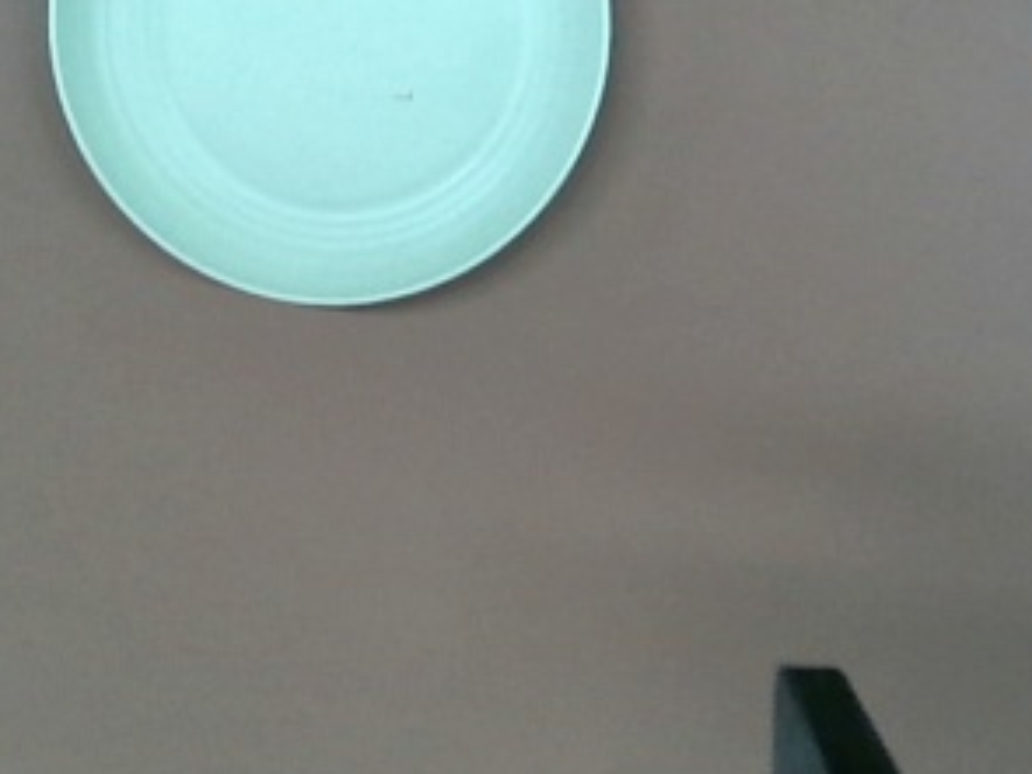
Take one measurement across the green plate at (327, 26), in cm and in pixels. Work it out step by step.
Actual span ~ 22.8 cm
Edge pixels: (50, 22), (610, 22)
Span in the image = 610 - 50 = 560 px
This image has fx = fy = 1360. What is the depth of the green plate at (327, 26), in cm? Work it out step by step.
Distance from the camera = focal length * actual span / span in the image = 1360 * 22.8 / 560 = 55.4 cm
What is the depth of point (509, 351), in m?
0.585
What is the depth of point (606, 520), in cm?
59.1
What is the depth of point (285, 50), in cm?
56.5
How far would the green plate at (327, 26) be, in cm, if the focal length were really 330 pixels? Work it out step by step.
Distance from the camera = focal length * actual span / span in the image = 330 * 22.8 / 560 = 13.4 cm
